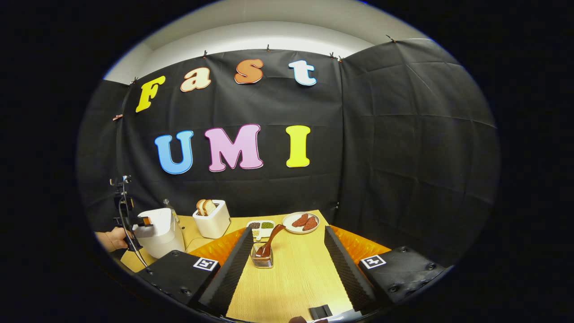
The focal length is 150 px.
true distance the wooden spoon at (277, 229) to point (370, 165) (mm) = 669
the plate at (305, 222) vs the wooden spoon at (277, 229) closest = wooden spoon
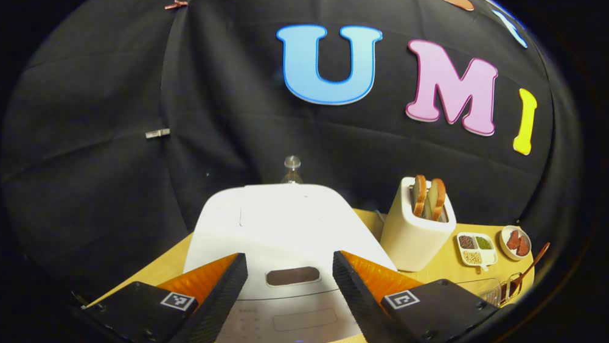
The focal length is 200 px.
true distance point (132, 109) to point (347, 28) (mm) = 814
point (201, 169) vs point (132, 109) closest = point (132, 109)
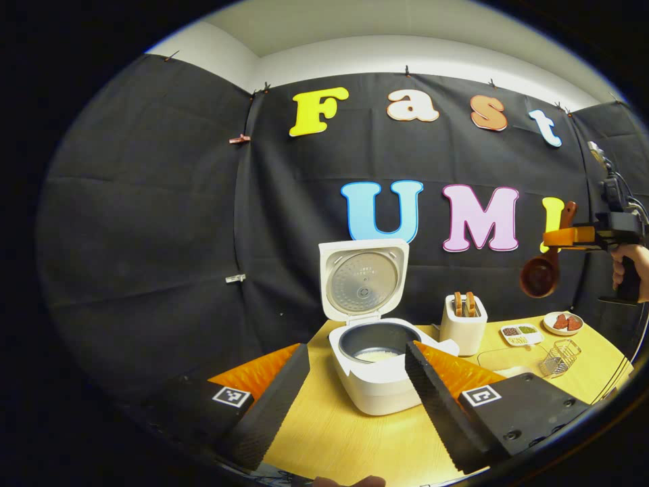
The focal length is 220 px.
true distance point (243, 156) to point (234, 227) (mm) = 399
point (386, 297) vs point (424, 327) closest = point (386, 297)
